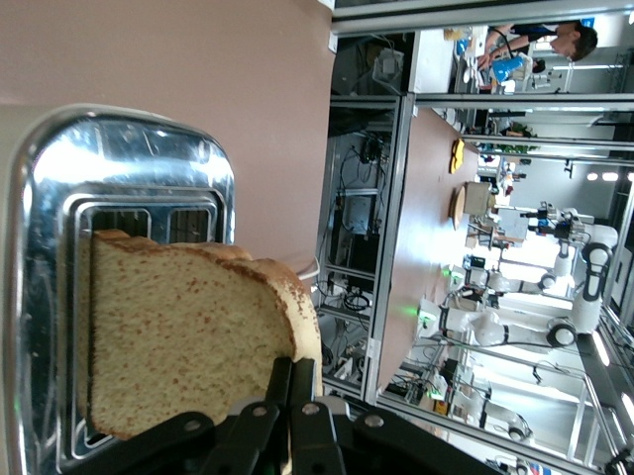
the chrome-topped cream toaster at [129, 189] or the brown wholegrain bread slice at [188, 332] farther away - The chrome-topped cream toaster
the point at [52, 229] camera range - 7.1 inches
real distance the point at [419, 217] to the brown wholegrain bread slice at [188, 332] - 60.4 inches
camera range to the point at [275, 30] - 22.7 inches
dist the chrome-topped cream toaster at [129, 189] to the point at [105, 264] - 1.7 inches
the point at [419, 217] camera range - 64.0 inches
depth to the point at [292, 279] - 6.4 inches
